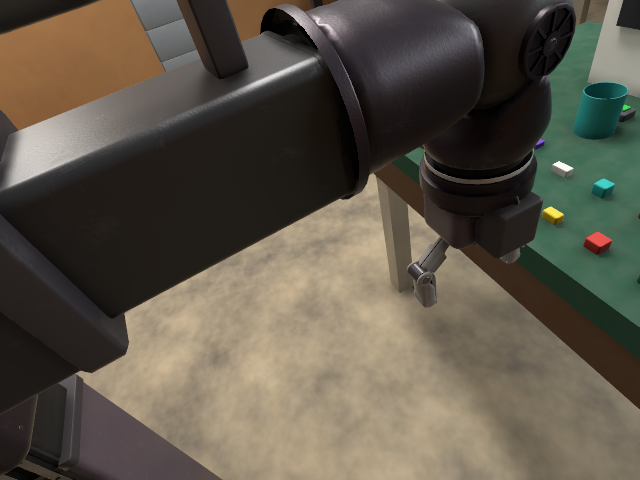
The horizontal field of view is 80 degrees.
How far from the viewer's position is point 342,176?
0.16 meters

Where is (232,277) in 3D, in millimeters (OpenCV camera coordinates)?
(-440, 188, 1907)

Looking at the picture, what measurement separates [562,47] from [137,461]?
69.7 centimetres

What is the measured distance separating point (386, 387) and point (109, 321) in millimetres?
1342

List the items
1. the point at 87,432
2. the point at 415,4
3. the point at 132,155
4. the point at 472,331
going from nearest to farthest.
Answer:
the point at 132,155, the point at 415,4, the point at 87,432, the point at 472,331

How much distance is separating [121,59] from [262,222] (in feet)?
15.93

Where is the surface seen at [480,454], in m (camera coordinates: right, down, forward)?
(0.483, 0.646, 1.142)

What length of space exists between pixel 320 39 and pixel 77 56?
488.2cm

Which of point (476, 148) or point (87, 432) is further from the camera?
point (87, 432)

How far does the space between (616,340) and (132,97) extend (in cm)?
72.8

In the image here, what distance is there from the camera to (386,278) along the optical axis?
169.1 cm

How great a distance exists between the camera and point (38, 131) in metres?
0.14

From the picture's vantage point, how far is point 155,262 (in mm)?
137

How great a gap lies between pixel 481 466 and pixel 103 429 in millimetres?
1059

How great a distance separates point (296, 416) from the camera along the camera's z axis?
1.34 m

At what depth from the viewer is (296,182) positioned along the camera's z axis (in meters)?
0.15

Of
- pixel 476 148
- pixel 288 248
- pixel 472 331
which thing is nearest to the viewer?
pixel 476 148

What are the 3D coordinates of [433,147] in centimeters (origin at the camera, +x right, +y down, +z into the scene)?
(6.6, -5.4, 22.1)

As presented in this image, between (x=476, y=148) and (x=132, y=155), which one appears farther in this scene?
(x=476, y=148)

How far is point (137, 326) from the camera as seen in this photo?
181.1 centimetres

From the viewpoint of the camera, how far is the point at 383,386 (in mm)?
1352

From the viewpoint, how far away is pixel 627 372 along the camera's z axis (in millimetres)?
613

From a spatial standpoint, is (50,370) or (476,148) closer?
(50,370)
